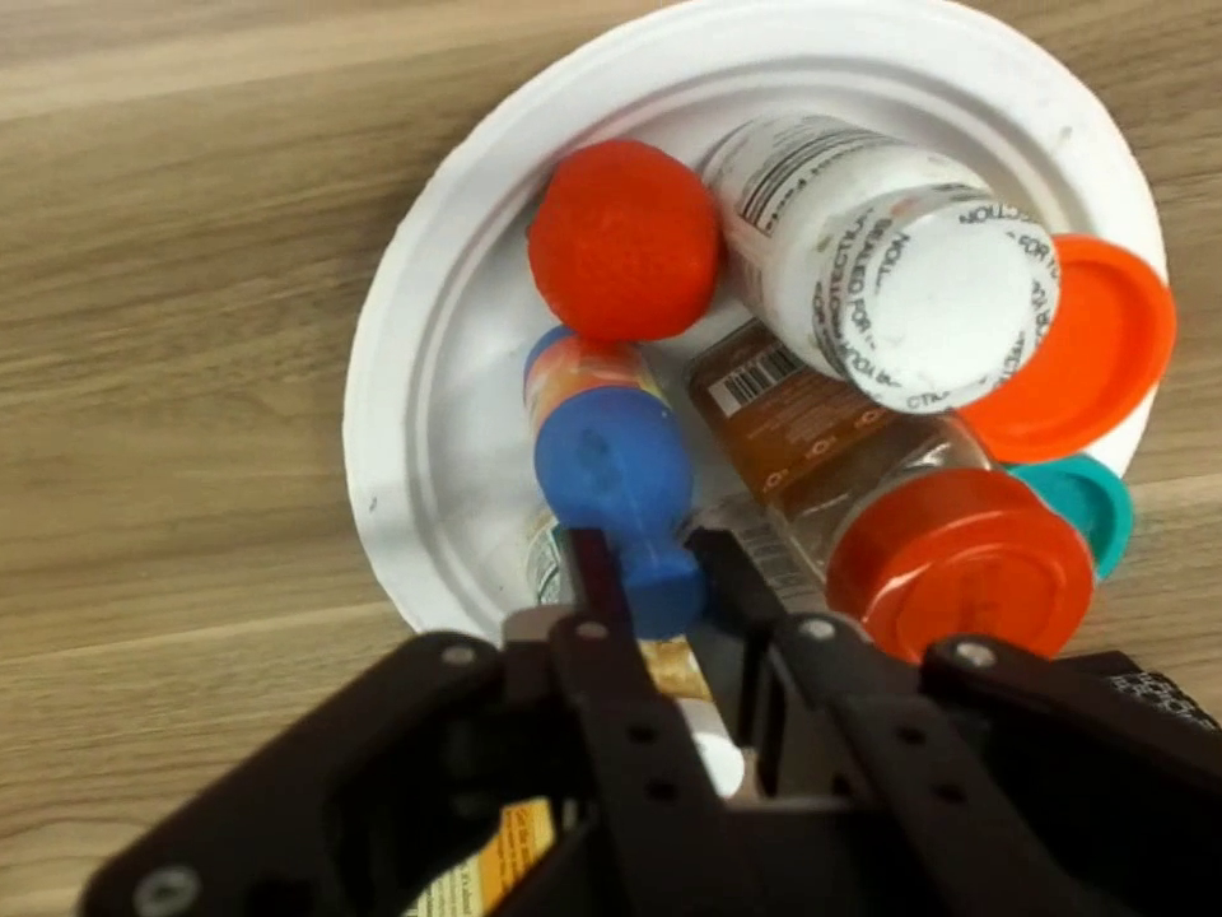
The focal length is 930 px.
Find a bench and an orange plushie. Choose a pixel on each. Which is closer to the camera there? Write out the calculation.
Bench: at (47, 422), depth ≈ 25.5 cm
Orange plushie: at (625, 241), depth ≈ 19.7 cm
Comparison: 19.7 < 25.5
Closer: orange plushie
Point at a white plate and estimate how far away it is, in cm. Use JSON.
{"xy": [386, 422], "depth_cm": 23.9}
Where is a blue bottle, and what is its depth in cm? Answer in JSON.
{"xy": [614, 459], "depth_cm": 18.1}
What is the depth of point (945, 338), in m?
0.157
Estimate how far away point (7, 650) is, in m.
0.290
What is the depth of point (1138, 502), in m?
0.294
